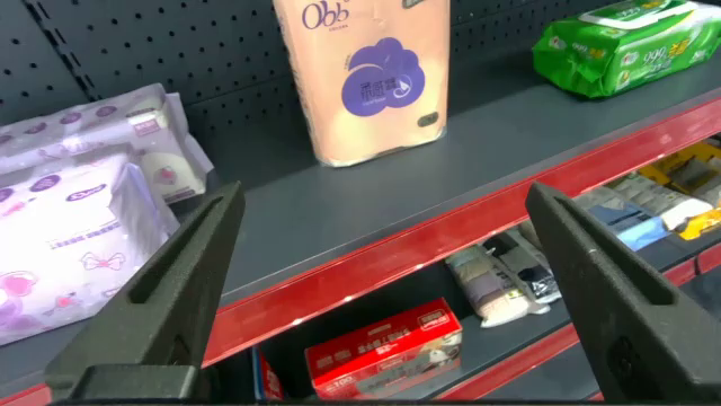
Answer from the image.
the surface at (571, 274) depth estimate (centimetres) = 10
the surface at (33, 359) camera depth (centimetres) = 29
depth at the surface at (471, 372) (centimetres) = 63
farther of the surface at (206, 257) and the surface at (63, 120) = surface at (63, 120)
